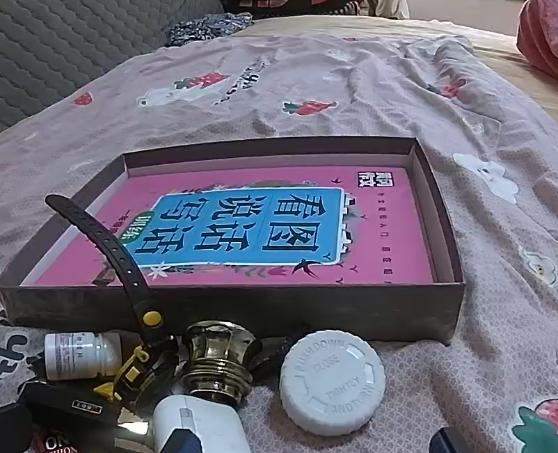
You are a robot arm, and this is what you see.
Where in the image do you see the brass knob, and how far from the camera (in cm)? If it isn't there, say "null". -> (219, 364), 20cm
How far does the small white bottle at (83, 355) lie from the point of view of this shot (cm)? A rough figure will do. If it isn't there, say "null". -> 22
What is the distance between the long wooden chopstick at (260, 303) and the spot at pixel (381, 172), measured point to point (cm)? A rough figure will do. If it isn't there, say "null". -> null
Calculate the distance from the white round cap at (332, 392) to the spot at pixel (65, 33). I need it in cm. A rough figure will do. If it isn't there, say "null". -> 113
